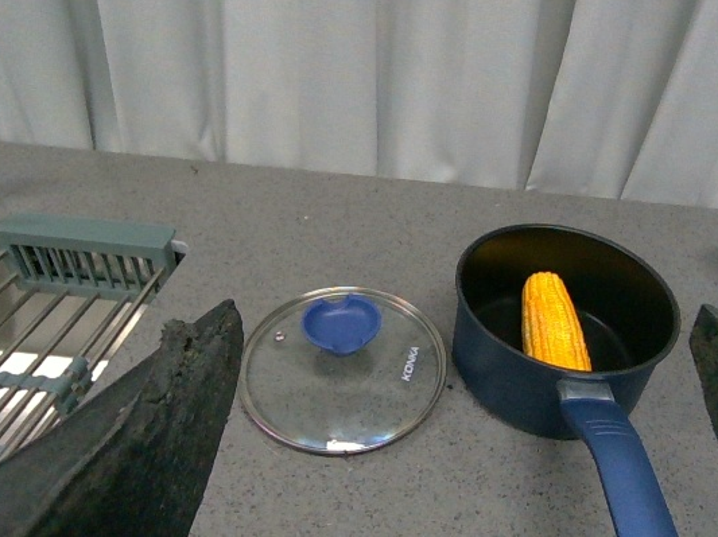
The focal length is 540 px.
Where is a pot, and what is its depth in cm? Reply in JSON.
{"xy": [627, 311], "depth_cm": 47.2}
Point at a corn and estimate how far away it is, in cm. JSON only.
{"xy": [552, 335], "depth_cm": 41.2}
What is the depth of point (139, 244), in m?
0.575
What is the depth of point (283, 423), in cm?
40.3
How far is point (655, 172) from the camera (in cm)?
69.1
